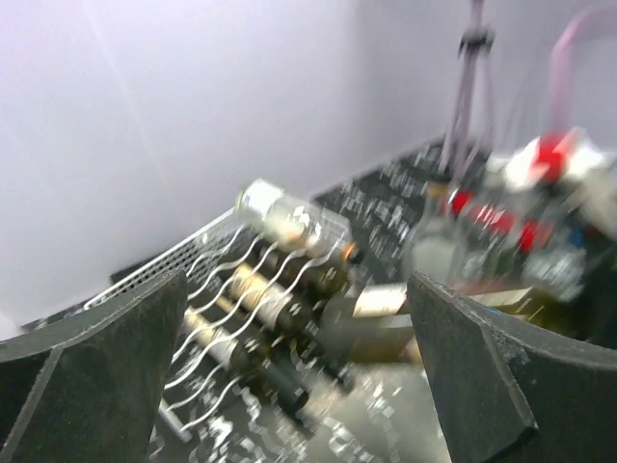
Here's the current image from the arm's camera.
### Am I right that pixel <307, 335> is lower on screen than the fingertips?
Yes.

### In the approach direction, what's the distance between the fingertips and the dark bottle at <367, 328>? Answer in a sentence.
The along-axis distance from the fingertips to the dark bottle at <367, 328> works out to 7.4 centimeters.

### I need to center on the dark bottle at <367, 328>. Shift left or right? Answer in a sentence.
To grasp the dark bottle at <367, 328>, the jaws have to slide right.

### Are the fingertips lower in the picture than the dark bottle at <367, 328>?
No.

